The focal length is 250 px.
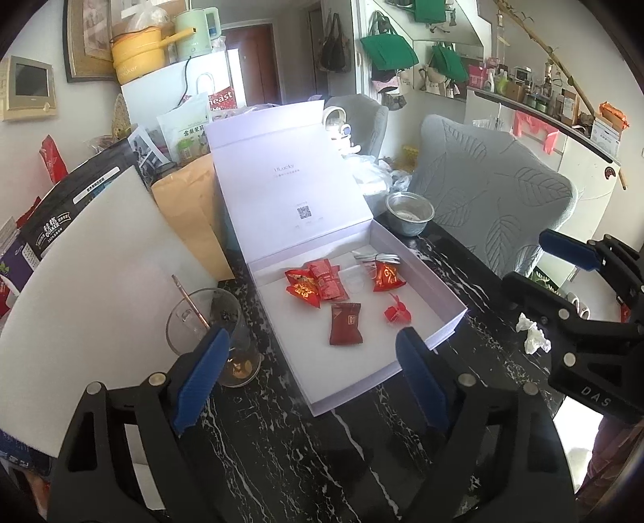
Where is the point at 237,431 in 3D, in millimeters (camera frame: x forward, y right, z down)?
(231, -90, 203)

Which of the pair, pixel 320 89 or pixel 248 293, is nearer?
pixel 248 293

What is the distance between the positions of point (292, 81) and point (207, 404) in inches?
150.62

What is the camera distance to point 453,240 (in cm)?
44.2

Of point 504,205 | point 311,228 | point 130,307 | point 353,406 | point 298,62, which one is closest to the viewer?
point 130,307

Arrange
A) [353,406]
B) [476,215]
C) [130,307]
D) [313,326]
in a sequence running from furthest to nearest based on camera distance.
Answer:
[476,215]
[313,326]
[353,406]
[130,307]

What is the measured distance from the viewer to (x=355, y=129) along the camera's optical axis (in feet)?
2.325

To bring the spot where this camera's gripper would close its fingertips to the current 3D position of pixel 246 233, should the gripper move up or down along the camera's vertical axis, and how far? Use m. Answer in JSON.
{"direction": "up", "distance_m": 0.074}

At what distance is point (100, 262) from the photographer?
0.175m

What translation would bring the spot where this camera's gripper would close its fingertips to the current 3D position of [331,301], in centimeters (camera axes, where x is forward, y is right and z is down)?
(22.7, 2.6, 2.6)

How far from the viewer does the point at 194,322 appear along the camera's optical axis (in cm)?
26.2

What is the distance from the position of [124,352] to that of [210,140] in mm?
351

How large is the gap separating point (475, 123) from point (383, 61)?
2.659ft

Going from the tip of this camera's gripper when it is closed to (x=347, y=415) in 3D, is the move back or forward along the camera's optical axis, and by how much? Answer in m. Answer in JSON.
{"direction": "forward", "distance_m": 0.111}

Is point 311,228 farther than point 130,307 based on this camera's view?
Yes

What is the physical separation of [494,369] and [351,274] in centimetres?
26.3

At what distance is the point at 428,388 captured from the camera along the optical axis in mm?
73

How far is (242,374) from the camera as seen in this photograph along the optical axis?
0.256 metres

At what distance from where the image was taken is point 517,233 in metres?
0.400

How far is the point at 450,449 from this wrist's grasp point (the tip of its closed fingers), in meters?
0.097

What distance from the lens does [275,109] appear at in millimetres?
372

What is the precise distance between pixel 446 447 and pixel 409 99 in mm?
2518

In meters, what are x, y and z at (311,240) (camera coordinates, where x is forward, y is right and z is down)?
(0.378, -0.004, -0.028)

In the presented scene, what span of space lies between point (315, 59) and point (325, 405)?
332.7 centimetres

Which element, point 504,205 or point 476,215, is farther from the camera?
point 476,215

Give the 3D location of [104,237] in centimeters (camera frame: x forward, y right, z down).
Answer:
(18.5, -21.3, -2.2)

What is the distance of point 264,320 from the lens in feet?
1.136
